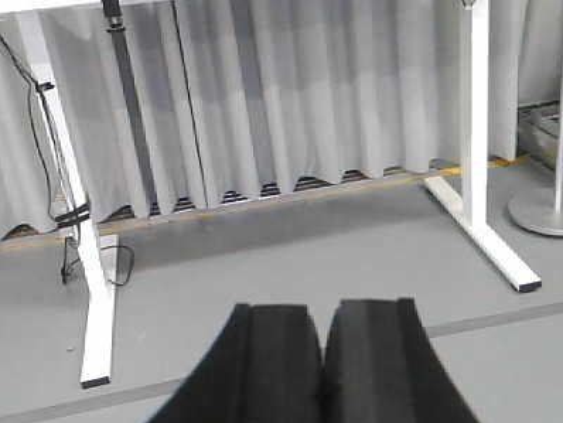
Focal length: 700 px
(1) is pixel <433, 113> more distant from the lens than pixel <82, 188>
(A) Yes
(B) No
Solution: (A) Yes
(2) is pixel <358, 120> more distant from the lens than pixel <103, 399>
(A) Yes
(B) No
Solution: (A) Yes
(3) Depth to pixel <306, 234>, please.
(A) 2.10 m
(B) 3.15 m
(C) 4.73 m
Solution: (A) 2.10 m
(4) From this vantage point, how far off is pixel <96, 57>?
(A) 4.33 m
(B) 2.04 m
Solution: (B) 2.04 m
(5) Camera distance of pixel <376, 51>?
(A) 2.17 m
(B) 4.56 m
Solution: (A) 2.17 m
